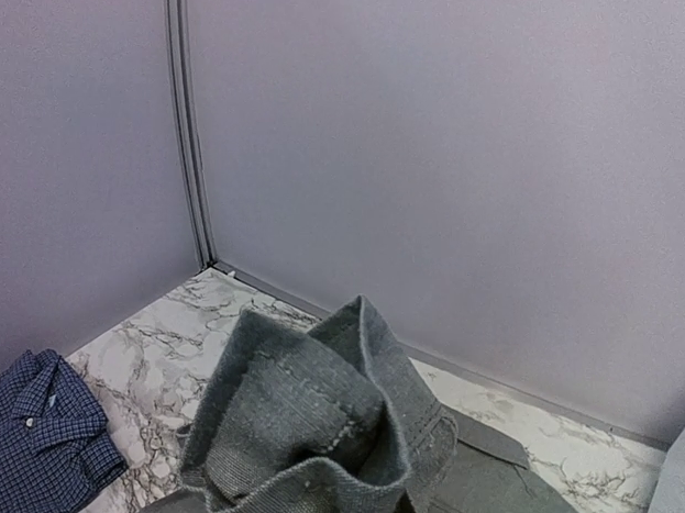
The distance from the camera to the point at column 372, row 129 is 45.6 centimeters.
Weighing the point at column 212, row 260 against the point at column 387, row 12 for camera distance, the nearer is the point at column 387, row 12.
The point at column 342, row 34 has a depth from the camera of 41.7 centimeters.
